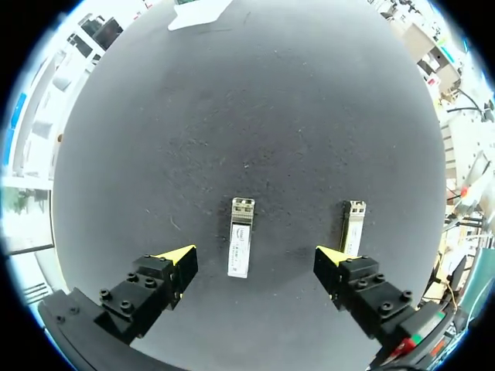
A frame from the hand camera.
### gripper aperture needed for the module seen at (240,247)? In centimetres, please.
Width-wise, the module seen at (240,247) comes in at 1.4 cm.

